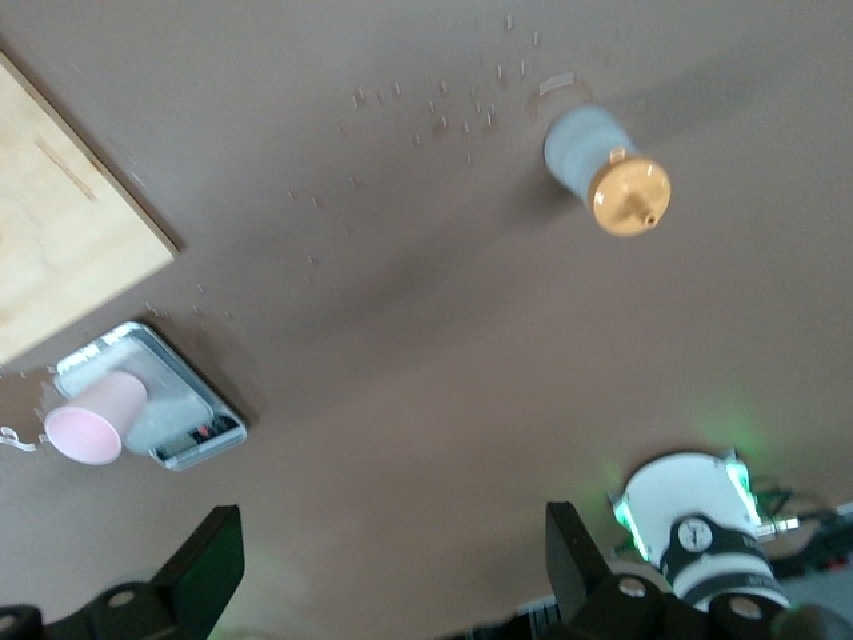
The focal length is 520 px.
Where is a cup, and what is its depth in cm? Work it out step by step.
Location: (87, 427)
Edge pixels: (82, 392), (120, 448)
Size in pixels = sqrt((120 - 82)^2 + (448 - 392)^2) = 68 px
Real size ≈ 7.4 cm
Distance = focal length * real size / size in pixels = 520 * 7.4 / 68 = 56.6 cm
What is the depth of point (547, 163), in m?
0.496
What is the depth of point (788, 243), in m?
0.542
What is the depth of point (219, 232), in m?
0.550
